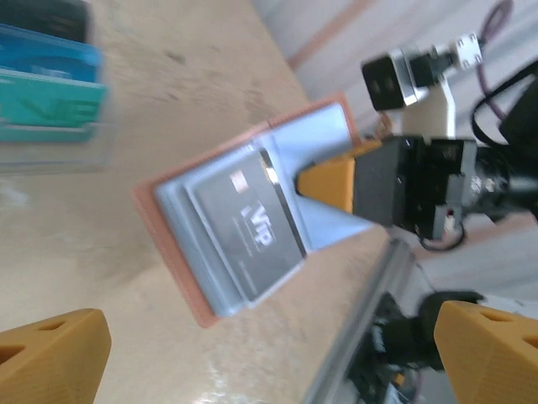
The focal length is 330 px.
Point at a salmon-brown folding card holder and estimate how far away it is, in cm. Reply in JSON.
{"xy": [230, 225], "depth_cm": 19.4}
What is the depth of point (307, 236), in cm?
23.5
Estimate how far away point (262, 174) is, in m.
0.206
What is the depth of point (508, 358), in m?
0.066
